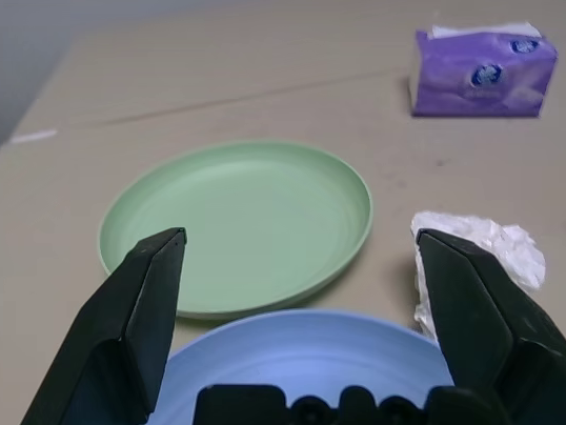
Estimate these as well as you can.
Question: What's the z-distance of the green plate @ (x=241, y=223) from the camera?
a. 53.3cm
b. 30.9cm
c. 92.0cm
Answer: b

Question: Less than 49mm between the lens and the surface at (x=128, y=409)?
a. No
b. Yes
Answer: a

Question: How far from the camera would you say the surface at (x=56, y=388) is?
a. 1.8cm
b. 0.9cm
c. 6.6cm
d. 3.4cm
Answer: c

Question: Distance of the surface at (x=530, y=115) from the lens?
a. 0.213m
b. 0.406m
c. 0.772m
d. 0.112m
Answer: b

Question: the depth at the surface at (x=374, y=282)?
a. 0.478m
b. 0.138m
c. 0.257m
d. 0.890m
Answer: c

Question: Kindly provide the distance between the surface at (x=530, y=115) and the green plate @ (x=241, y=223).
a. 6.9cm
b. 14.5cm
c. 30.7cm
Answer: c

